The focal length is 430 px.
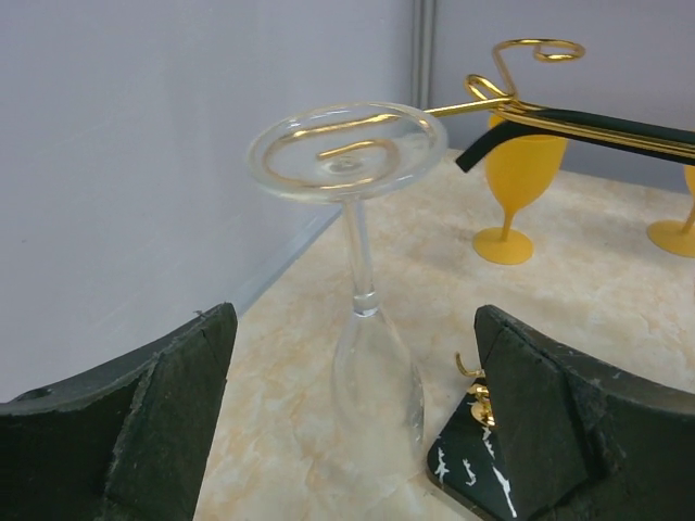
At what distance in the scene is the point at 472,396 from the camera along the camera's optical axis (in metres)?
0.371

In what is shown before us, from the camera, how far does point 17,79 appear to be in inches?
10.54

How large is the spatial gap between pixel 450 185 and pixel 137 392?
628mm

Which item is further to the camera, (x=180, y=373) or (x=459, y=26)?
(x=459, y=26)

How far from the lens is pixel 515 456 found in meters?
0.112

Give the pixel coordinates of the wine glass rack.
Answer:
(543, 114)

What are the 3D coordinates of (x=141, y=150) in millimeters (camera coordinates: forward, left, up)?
(355, 178, 94)

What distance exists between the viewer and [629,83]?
2.018 ft

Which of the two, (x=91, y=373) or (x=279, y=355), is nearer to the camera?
(x=91, y=373)

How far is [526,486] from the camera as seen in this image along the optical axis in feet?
0.343

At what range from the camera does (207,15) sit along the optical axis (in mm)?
369

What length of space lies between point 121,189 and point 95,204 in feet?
0.081

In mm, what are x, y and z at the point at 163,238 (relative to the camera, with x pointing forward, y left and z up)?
(401, 180, 22)

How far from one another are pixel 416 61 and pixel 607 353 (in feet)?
1.843

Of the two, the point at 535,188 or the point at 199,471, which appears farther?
the point at 535,188

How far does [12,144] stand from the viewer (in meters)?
0.275

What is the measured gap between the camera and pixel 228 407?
1.302 feet

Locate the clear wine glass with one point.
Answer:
(358, 261)

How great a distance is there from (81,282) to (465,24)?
66.2 centimetres
